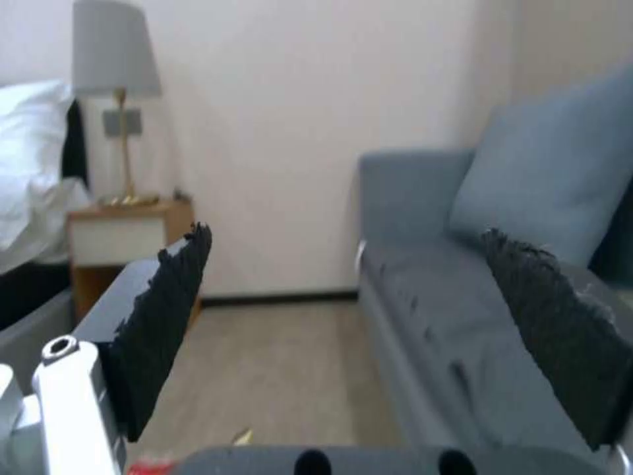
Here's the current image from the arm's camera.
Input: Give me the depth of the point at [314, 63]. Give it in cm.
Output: 151 centimeters from the camera.
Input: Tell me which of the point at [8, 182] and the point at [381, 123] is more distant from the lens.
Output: The point at [381, 123] is further.
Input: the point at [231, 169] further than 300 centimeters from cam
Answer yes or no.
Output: No.
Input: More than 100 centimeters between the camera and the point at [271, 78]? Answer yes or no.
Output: Yes.
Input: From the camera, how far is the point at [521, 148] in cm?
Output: Approximately 104 centimeters.
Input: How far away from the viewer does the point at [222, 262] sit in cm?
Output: It's about 163 centimeters away.
